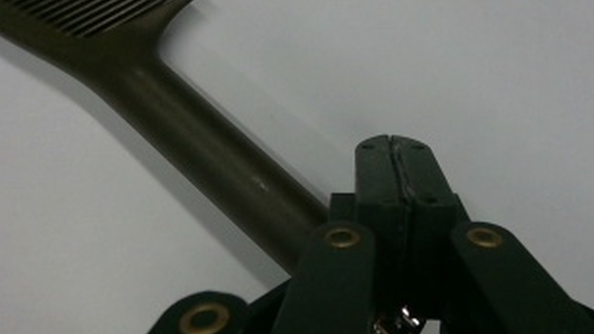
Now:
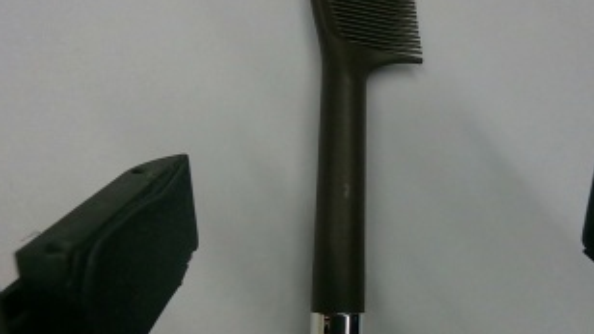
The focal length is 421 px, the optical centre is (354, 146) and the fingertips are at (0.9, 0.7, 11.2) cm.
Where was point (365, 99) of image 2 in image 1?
[178, 76]
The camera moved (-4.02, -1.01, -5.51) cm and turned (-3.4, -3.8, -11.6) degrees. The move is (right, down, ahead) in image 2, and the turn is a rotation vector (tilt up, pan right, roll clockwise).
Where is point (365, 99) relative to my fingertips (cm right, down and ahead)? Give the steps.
Same point in image 1: (178, 76)
Lens distortion: small
Corrected for the turn = (178, 76) rotated by (3.4, 3.8, 11.6) degrees = (227, 21)
Shift in x = 227 - 365 = -138 px
Pixels from centre = 227 - 354 = -127 px
Depth = (focal length * move right - pixels from centre * move ahead) / shift = (421 * (-4.02) - (-127) * (-5.51)) / (-138) = (-1692.42 - 699.77) / (-138) = -2392.19 / (-138) = 17.3 cm
Right of the camera = (x - centre x) * depth / focal length = (365 - 354) * 17.3 / 421 = 0.5 cm
Down from the camera = (y - centre y) * depth / focal length = (99 - 146) * 17.3 / 421 = -1.9 cm
Offset = (right, down, depth) - fingertips = (0.5, -1.9, 17.3) - (0.9, 0.7, 11.2) = (-0.4, -2.6, 6.1) cm
Would the fingertips close on that exact spot? no
